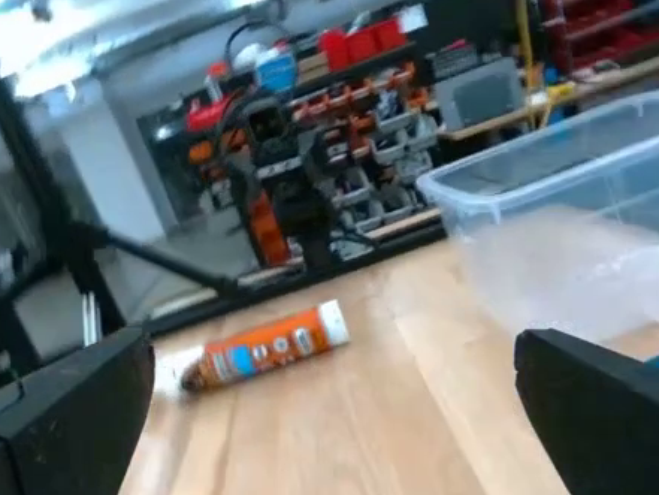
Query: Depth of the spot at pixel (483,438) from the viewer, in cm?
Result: 34.9 cm.
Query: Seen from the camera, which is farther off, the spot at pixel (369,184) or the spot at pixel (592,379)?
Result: The spot at pixel (369,184).
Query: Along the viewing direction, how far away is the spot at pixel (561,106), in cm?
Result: 232.8 cm.
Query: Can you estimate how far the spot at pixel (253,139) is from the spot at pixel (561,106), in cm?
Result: 213.3 cm.
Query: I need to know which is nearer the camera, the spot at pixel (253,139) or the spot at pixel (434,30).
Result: The spot at pixel (253,139).
